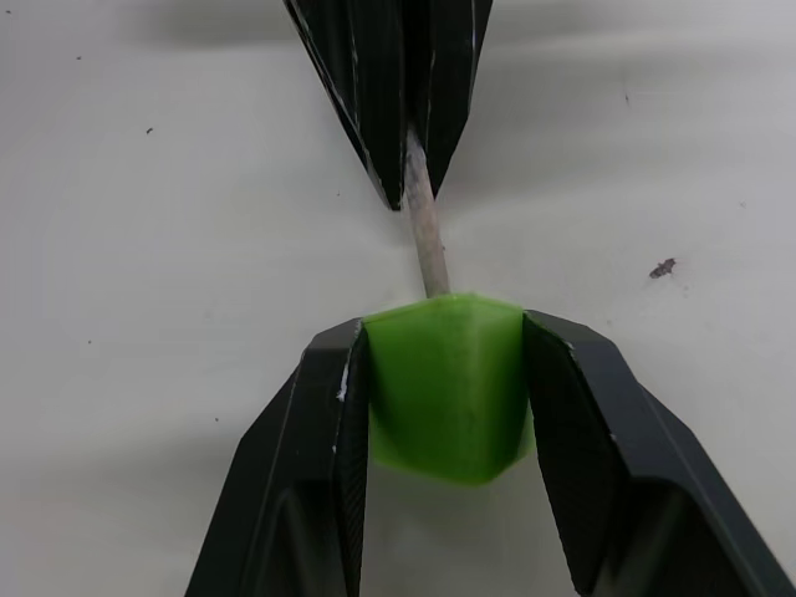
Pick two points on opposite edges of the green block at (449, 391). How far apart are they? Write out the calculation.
True size: about 3.1 cm
Edges: (444, 295), (454, 480)
Size in the image = sqrt((454 - 444)^2 + (480 - 295)^2) = 185 px
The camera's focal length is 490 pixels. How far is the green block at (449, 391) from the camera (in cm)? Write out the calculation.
Depth = focal length * true size / size in the image = 490 * 3.1 / 185 = 8.2 cm
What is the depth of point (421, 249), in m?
0.100
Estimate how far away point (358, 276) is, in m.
0.108
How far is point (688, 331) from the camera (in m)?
0.108
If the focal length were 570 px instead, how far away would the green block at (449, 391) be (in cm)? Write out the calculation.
Depth = focal length * true size / size in the image = 570 * 3.1 / 185 = 9.6 cm
